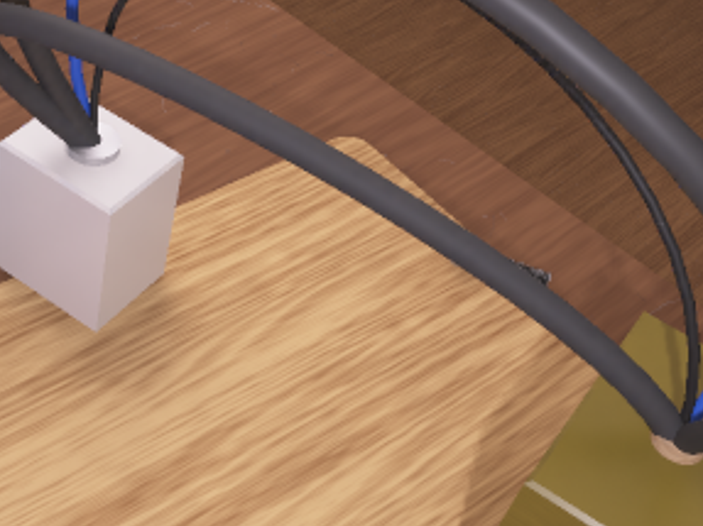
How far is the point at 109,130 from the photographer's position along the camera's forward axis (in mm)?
602

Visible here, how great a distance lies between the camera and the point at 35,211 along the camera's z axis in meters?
0.602

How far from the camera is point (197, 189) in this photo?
28.63 inches

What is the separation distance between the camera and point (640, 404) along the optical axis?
1.615 feet

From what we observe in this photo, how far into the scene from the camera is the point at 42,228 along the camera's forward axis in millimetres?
607

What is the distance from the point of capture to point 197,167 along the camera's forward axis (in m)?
0.740

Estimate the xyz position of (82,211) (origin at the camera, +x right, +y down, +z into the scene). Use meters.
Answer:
(-0.127, -0.025, 0.582)

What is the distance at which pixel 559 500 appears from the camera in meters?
0.475

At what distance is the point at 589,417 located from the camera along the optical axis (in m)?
0.506

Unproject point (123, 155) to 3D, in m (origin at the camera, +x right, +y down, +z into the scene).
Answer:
(-0.110, -0.053, 0.600)

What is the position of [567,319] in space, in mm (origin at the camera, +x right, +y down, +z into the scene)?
(79, 21, 477)

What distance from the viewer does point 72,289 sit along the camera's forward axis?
0.621 metres
